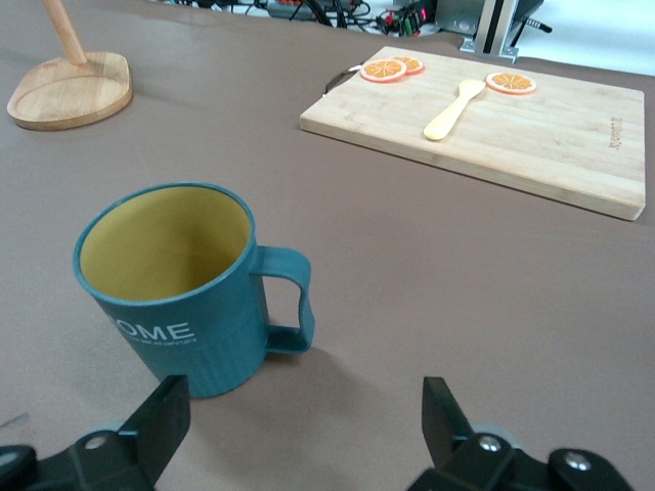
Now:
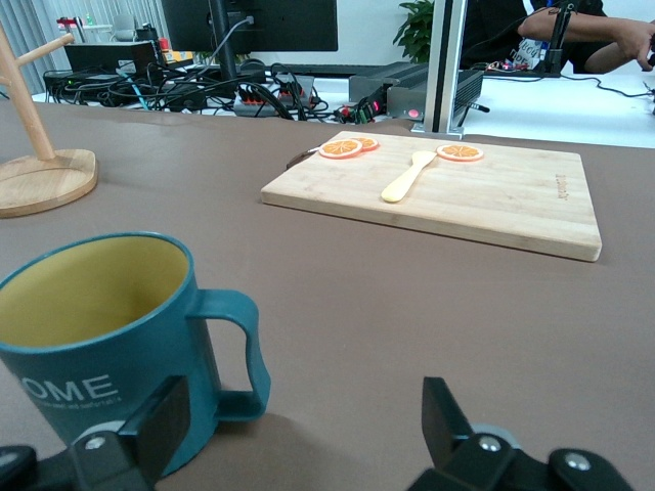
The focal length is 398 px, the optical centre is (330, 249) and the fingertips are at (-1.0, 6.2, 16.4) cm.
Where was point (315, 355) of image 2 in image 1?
[352, 296]
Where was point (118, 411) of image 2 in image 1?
[193, 347]
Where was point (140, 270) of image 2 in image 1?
[200, 217]
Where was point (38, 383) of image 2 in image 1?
[130, 324]
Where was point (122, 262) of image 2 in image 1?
[183, 209]
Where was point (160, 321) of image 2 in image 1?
[229, 281]
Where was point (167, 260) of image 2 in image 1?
[227, 213]
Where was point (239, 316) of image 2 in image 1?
[296, 275]
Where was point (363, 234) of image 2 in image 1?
[402, 173]
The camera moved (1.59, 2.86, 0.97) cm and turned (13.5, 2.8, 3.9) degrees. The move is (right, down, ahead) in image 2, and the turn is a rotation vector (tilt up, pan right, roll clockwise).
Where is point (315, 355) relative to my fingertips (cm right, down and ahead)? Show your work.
In image 1: (352, 296)
Lens distortion: small
With the camera's turn undone = (352, 296) rotated by (-13.5, -2.8, -3.9) degrees = (340, 394)
Parallax in y = 394 - 355 = 39 px
Pixels from centre = 394 - 249 = 145 px
Depth = (focal length × move down - pixels from centre × move ahead) / parallax = (398 × 2.86 - 145 × 0.97) / 39 = (1138.28 - 140.65) / 39 = 997.63 / 39 = 25.6 cm
Right of the camera = (x - centre x) × depth / focal length = (315 - 330) × 25.6 / 398 = -1.0 cm
Down from the camera = (y - centre y) × depth / focal length = (355 - 249) × 25.6 / 398 = 6.8 cm
Offset = (right, down, depth) - fingertips = (-1.0, 6.8, 25.6) - (-1.0, 6.2, 16.4) = (0.0, 0.6, 9.2) cm
Would the fingertips close on that exact spot? no
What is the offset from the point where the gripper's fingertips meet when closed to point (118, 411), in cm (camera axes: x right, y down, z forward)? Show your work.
In image 1: (193, 347)
Lens distortion: small
With the camera's turn undone = (193, 347) rotated by (-13.5, -2.8, -3.9) degrees = (167, 469)
Parallax in y = 469 - 411 = 58 px
Pixels from centre = 469 - 249 = 220 px
Depth = (focal length × move down - pixels from centre × move ahead) / parallax = (398 × 2.86 - 220 × 0.97) / 58 = (1138.28 - 213.4) / 58 = 924.88 / 58 = 15.9 cm
Right of the camera = (x - centre x) × depth / focal length = (118 - 330) × 15.9 / 398 = -8.5 cm
Down from the camera = (y - centre y) × depth / focal length = (411 - 249) × 15.9 / 398 = 6.5 cm
Offset = (right, down, depth) - fingertips = (-8.5, 6.5, 15.9) - (-1.0, 6.2, 16.4) = (-7.5, 0.3, -0.5) cm
Would the fingertips close on that exact spot? no
